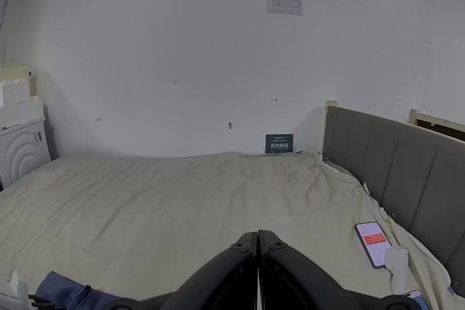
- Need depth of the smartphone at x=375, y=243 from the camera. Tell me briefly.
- 0.426 m.
